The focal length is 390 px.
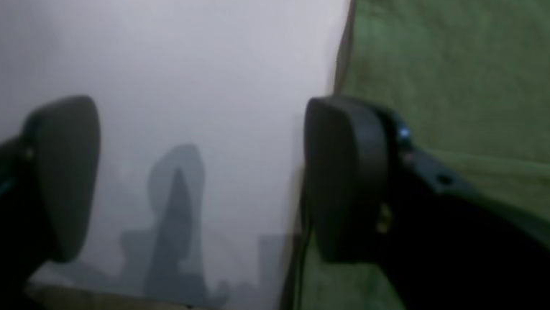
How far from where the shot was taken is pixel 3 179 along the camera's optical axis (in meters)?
0.07

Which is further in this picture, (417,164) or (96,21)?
(96,21)

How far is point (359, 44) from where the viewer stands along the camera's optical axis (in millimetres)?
208

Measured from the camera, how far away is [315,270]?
0.21 m

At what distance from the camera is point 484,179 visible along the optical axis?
22.2 centimetres

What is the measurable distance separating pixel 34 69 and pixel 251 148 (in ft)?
0.41

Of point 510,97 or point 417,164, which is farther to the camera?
point 510,97

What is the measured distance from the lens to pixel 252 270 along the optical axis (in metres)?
0.22

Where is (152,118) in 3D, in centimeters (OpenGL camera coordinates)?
(-6.6, 2.0, -20.4)

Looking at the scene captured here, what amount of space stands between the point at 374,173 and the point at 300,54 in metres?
0.14

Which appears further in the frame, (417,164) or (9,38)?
(9,38)

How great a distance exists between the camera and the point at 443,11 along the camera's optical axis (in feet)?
0.69

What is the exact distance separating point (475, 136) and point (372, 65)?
6.5 cm

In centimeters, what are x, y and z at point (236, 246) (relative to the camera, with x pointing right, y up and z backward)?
(-2.2, -5.1, -21.8)

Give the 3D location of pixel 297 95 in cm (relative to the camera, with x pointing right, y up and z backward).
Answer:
(1.1, 3.2, -21.1)

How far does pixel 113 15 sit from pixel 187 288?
0.509 feet

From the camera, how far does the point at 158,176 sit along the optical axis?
0.683 ft

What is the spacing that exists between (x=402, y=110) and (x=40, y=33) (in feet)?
0.64

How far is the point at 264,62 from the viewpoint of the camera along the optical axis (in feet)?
0.68

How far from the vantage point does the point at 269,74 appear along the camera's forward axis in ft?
0.68

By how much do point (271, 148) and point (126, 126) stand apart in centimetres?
7.9
